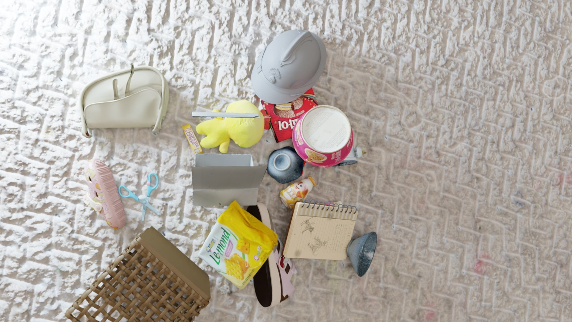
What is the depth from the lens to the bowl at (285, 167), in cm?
116.7
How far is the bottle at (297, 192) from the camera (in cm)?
118.7
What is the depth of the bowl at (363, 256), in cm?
120.8
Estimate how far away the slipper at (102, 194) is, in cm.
107.0
